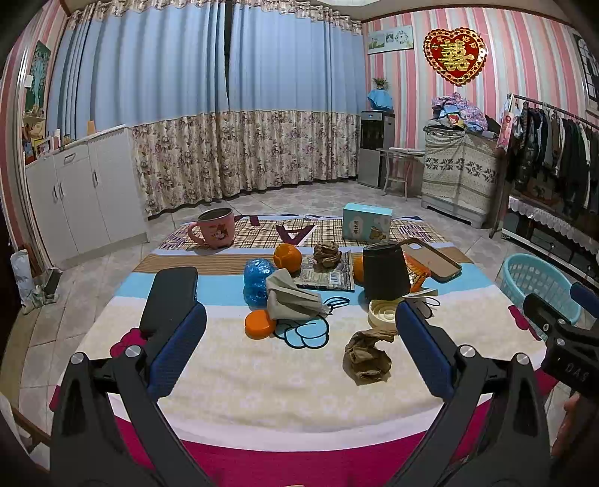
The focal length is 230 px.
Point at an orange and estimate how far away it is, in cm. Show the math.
Position in the image: (285, 256)
Endpoints: (274, 251), (301, 263)
Size in the image = sqrt((301 - 274)**2 + (263 - 251)**2) = 30 px
Physical size ~ 4.9 cm
Distance = focal length * physical size / size in the image = 230 * 4.9 / 30 = 37.6 cm
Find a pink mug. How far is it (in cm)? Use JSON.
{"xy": [217, 224], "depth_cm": 45.2}
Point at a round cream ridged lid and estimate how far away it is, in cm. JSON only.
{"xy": [381, 311], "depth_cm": 30.0}
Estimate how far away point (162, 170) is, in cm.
195.6
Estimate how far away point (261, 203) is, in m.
2.32
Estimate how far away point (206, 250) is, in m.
0.47
